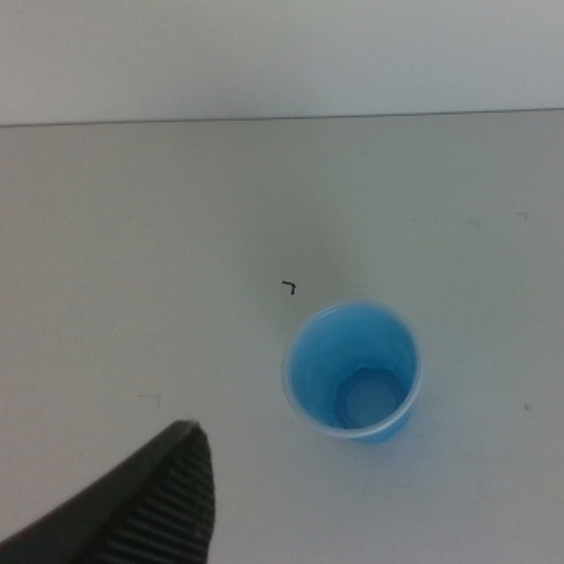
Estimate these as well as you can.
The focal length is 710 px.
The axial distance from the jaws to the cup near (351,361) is 27.9cm.
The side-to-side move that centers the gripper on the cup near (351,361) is 2.8cm left.
